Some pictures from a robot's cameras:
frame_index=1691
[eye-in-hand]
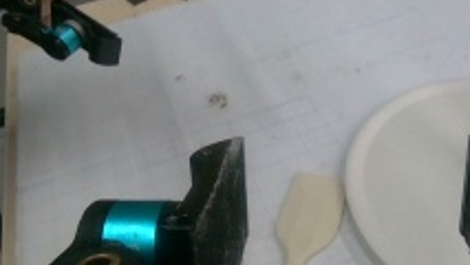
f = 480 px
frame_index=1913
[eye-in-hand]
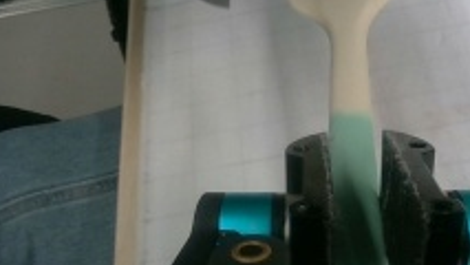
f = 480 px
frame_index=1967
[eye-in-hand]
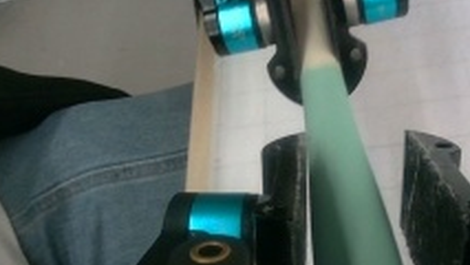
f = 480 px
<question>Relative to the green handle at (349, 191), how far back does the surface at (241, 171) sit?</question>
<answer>12.9 cm</answer>
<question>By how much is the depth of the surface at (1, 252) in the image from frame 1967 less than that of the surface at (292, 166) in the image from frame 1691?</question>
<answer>4.9 cm</answer>
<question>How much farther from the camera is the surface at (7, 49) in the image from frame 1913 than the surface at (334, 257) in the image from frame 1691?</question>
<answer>106.7 cm</answer>
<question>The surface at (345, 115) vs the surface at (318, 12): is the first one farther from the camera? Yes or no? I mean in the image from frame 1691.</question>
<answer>No</answer>
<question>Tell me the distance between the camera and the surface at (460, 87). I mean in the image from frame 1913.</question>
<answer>21.8 cm</answer>
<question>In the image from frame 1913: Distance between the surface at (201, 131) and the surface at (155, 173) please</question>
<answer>3.0 cm</answer>
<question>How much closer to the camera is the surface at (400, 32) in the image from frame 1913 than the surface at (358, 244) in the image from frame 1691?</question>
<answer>5.3 cm</answer>
